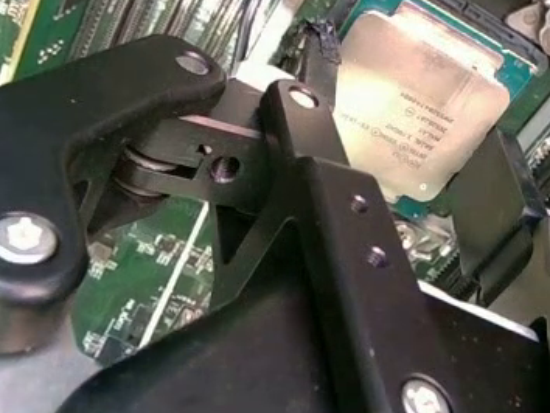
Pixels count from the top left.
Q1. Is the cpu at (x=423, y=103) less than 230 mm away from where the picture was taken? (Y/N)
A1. Y

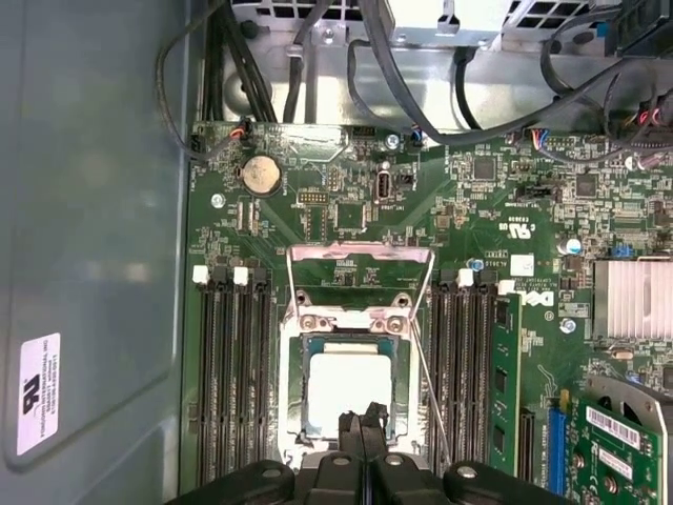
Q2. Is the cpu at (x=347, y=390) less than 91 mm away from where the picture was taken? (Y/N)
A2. N

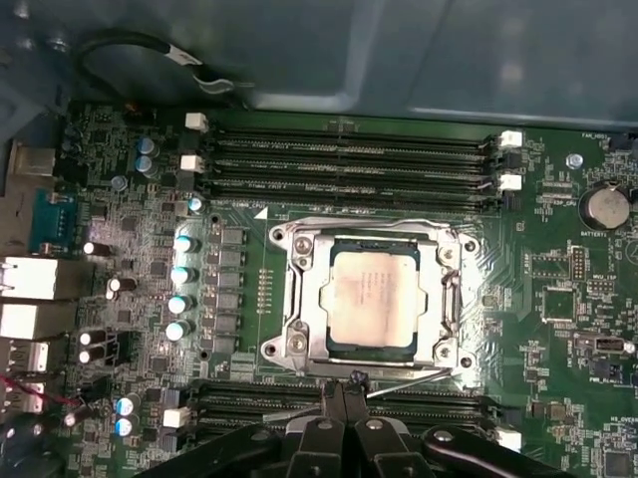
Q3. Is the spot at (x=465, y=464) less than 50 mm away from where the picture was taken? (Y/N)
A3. N

